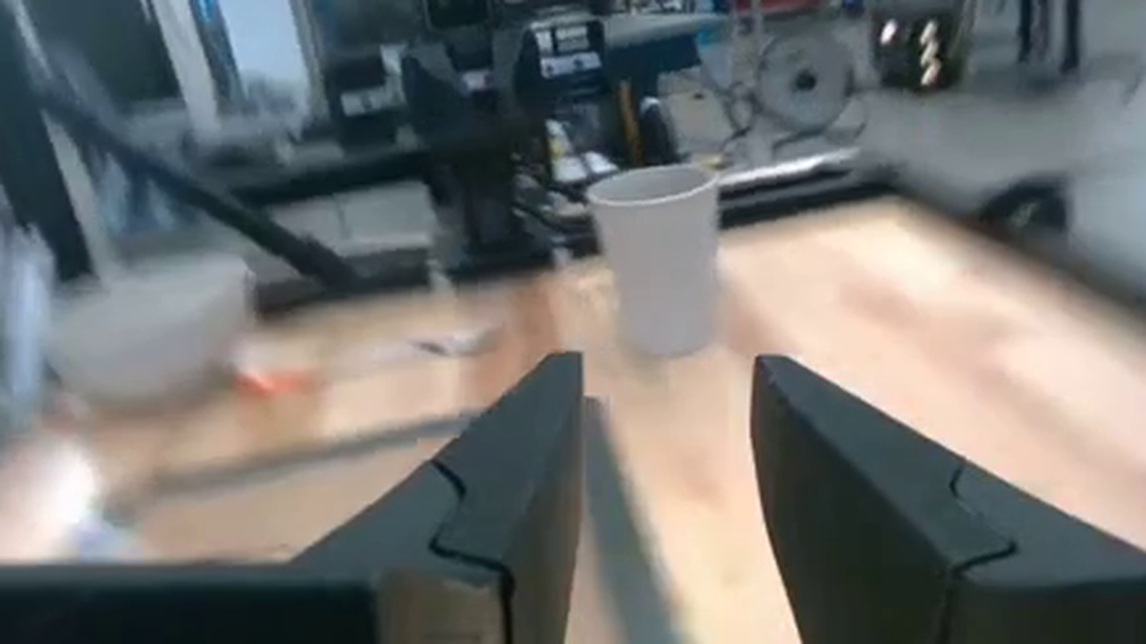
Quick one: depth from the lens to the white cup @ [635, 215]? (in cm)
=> Looks like 51.7 centimetres.
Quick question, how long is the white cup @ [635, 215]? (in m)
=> Estimated 0.122 metres.
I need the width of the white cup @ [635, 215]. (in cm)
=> Just about 6.7 centimetres.
